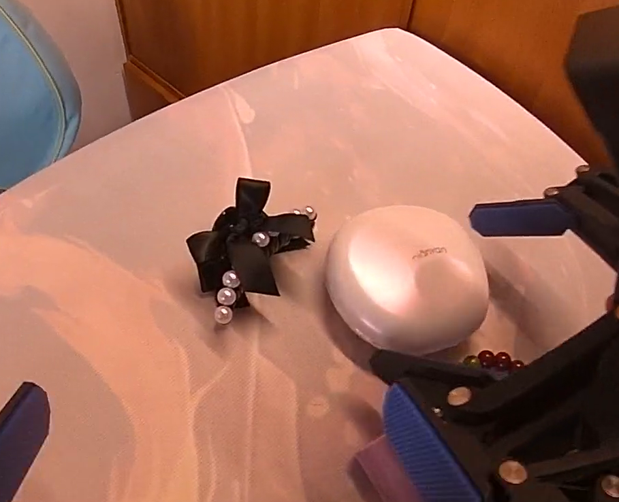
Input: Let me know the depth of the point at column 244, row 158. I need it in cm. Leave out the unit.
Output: 24.6
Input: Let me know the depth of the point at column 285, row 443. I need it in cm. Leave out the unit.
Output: 16.1
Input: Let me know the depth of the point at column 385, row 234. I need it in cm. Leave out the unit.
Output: 19.4
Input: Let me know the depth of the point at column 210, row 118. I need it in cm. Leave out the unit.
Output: 26.3
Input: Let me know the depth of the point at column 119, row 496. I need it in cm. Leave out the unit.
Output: 13.5
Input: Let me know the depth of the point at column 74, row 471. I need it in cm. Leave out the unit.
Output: 13.6
